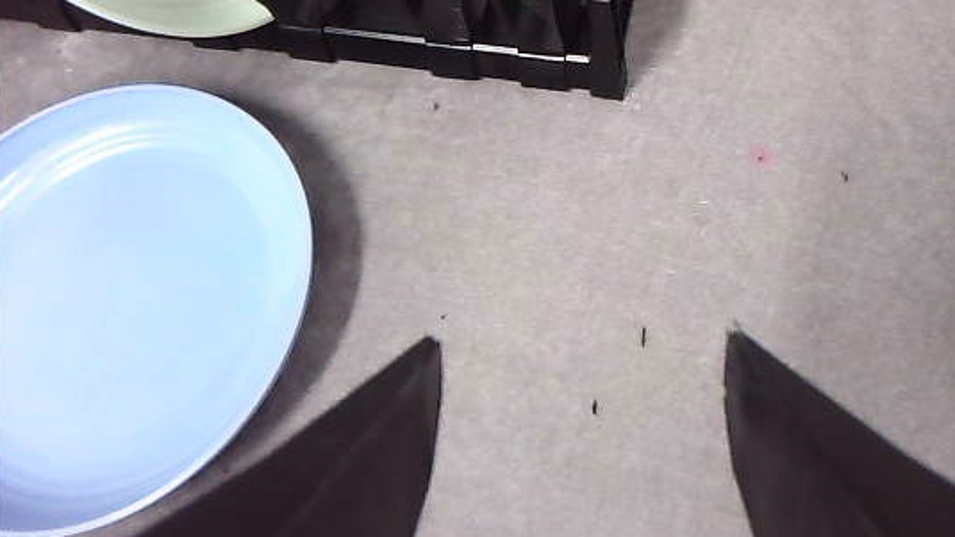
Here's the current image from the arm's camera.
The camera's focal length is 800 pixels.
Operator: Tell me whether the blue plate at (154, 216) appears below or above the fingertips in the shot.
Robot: Above.
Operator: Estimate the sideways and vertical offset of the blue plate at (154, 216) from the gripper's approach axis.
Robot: 19.6 centimeters left and 8.4 centimeters down.
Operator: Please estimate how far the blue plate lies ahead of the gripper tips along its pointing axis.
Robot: Approximately 23.7 centimeters.
